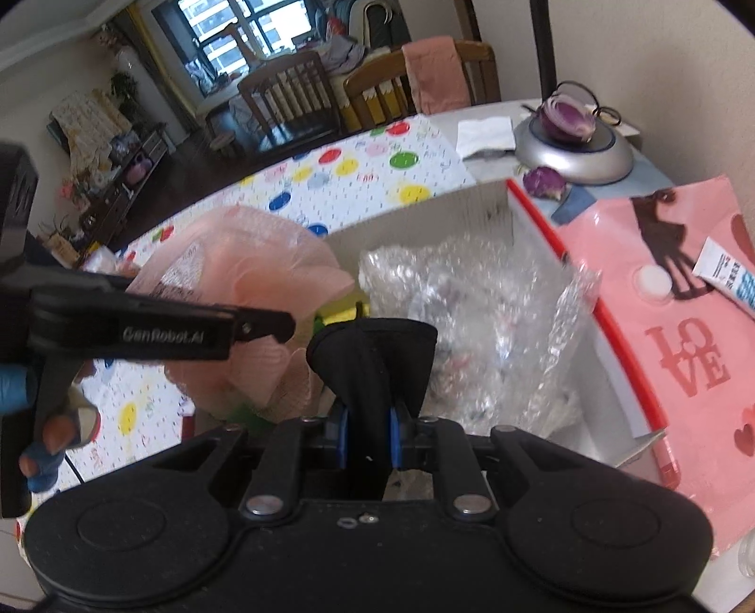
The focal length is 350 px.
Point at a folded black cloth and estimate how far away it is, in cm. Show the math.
Location: (373, 352)
Endpoints: (348, 489), (376, 317)
Span in pixels = √((376 - 348)² + (489 - 317)²) = 174 px
True span ≈ 6.5 cm
Distance = focal length × true span / span in pixels = 350 × 6.5 / 174 = 13.1 cm
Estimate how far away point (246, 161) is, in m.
2.60
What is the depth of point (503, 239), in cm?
29.2
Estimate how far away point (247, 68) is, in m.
3.49
